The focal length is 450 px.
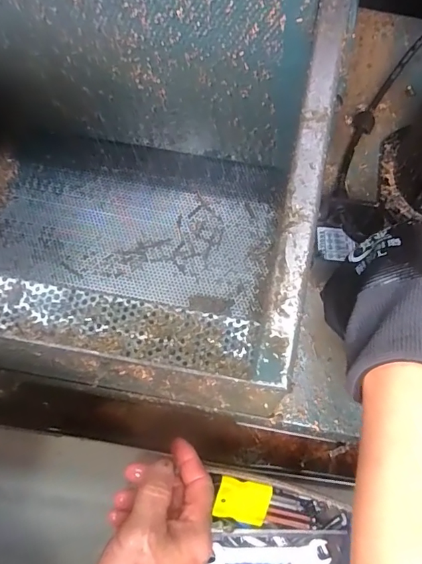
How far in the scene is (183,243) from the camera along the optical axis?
1.586ft

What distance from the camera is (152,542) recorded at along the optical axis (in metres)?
0.31

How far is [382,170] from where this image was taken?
45.3 centimetres

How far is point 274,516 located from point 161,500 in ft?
1.04

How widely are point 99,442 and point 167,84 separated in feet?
1.56

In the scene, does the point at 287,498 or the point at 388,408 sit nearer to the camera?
the point at 388,408

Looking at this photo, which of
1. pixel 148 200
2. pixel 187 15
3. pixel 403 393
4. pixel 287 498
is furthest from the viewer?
pixel 287 498

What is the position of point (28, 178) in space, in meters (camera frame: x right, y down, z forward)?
(-0.188, -0.110, 0.517)

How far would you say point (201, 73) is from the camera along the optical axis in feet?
1.17

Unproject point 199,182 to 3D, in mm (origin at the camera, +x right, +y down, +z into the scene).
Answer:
(-10, -108, 503)

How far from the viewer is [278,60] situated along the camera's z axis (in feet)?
1.07

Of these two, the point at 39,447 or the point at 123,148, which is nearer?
the point at 123,148

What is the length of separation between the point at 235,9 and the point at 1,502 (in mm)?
647

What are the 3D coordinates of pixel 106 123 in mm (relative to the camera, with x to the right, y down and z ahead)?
(-94, -148, 445)

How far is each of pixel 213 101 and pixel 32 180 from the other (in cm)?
23.5

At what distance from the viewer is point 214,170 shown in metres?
0.51

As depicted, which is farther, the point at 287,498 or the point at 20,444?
the point at 20,444

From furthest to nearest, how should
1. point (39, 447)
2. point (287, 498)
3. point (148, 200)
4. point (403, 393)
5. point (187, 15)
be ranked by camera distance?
point (39, 447) → point (287, 498) → point (148, 200) → point (187, 15) → point (403, 393)

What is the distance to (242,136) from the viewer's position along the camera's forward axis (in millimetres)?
416

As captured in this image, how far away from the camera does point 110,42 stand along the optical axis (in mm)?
352

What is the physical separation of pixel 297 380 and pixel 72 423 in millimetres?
365

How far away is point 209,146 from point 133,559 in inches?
13.63

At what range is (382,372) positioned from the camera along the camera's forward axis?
260 mm
